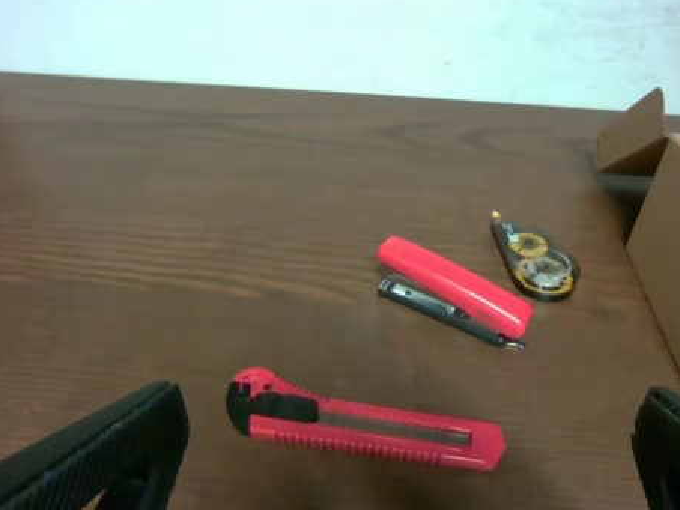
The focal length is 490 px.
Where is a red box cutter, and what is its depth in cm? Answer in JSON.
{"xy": [279, 412], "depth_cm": 24.6}
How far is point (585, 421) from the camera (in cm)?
26.6
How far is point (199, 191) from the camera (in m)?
0.417
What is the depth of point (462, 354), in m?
0.297
